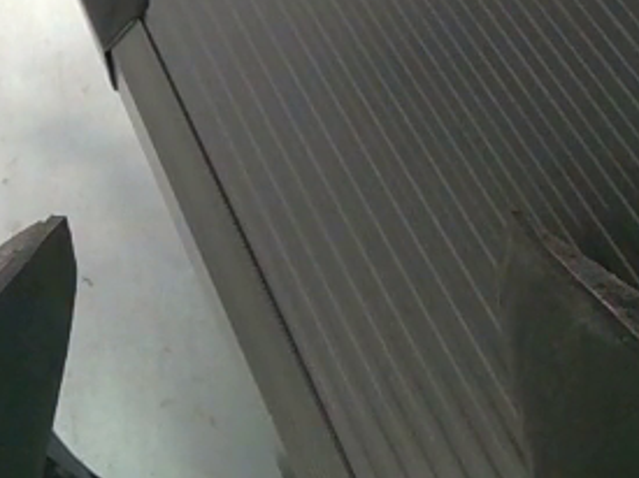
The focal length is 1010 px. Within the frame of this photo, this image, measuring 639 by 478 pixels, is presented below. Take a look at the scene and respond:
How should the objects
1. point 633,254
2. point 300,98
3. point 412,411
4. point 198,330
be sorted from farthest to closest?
point 198,330
point 300,98
point 412,411
point 633,254

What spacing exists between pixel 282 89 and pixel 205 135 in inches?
0.88

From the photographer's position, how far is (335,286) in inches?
6.96

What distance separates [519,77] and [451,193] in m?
0.021

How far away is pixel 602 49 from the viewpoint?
0.147m

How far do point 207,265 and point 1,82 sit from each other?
0.850ft

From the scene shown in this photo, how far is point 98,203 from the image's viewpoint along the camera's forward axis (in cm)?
37.1

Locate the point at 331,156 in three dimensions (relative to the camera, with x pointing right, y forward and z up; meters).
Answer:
(0.002, 0.180, 0.015)

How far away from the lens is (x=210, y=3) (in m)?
0.206

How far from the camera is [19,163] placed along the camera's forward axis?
0.407m

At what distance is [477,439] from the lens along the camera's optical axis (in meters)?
0.155

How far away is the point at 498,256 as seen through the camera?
0.155m

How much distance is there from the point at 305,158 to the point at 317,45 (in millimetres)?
21

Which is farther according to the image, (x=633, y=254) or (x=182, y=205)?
(x=182, y=205)

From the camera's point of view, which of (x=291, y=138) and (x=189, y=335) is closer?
(x=291, y=138)

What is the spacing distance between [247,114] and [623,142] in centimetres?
7.8

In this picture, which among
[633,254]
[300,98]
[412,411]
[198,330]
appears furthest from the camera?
[198,330]

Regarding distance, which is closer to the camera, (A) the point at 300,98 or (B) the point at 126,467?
(A) the point at 300,98

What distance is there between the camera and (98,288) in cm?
36.8

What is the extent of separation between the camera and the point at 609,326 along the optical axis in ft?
0.344

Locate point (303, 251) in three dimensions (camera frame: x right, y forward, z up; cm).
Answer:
(-0.3, 18.3, -0.2)

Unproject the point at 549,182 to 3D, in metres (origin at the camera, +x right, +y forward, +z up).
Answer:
(0.034, 0.150, 0.009)

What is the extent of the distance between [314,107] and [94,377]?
21.3 centimetres
